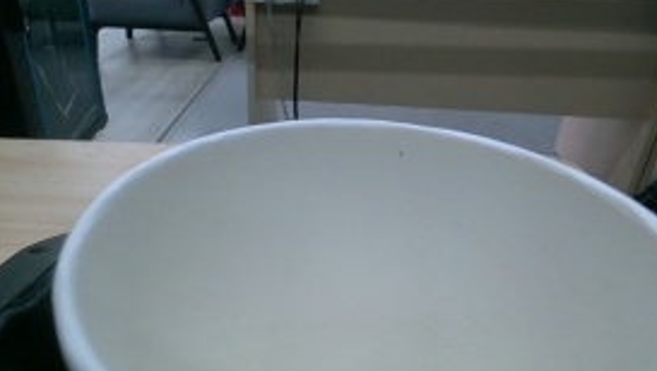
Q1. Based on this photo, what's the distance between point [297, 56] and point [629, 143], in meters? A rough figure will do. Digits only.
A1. 1.0

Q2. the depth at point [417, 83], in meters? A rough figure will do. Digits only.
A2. 1.5

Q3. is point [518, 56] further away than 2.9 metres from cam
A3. no

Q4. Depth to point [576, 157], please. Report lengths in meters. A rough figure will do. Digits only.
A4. 2.0

